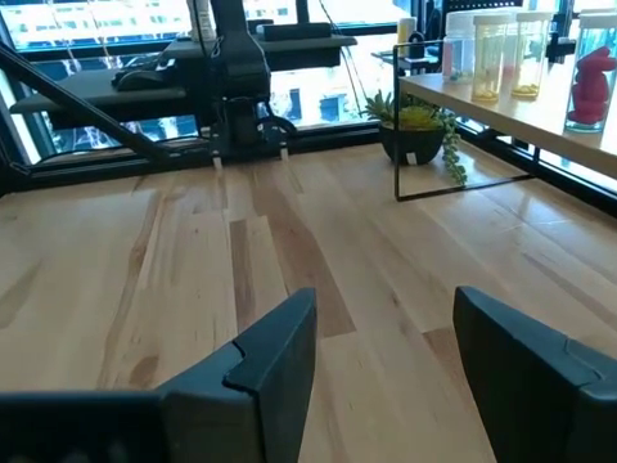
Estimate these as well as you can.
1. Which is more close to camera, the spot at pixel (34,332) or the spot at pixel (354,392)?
the spot at pixel (354,392)
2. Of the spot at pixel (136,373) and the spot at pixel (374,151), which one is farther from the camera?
the spot at pixel (374,151)
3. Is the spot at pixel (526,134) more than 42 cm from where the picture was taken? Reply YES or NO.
NO
